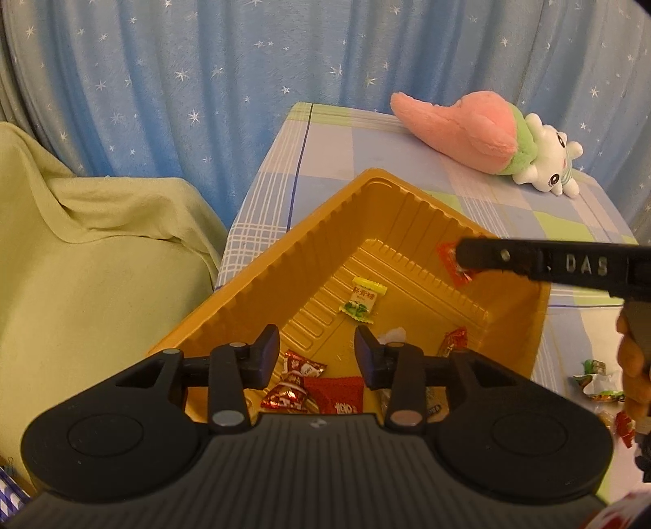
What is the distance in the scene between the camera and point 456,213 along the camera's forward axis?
0.26 metres

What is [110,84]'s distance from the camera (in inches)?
22.21

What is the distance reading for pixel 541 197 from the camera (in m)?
0.42

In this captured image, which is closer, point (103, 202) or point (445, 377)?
point (445, 377)

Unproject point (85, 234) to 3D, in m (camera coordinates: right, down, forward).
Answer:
(-0.705, -0.072, 0.722)

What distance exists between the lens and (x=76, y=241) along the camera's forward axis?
2.335 ft

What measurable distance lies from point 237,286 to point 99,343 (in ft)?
1.93

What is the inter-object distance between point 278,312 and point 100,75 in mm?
803

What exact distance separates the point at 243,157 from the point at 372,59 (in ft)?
1.31

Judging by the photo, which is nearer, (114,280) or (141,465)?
(141,465)

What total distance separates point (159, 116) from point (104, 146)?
8.68 inches

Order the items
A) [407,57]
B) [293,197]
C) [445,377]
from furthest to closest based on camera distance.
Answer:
[407,57], [293,197], [445,377]

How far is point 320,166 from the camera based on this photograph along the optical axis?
0.41 metres

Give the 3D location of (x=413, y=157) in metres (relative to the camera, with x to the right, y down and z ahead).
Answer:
(0.151, -0.161, 0.450)

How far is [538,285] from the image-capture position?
22.4 cm

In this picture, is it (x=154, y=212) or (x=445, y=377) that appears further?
(x=154, y=212)

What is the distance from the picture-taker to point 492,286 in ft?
0.85

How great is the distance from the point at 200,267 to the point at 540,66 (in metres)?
0.94

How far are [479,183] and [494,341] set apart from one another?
0.939 ft

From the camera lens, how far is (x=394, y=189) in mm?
282

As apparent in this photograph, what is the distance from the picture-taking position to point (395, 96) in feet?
1.49

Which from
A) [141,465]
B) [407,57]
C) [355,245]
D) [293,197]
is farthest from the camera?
[407,57]

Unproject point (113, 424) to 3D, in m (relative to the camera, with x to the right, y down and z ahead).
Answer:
(-0.046, 0.037, 0.049)
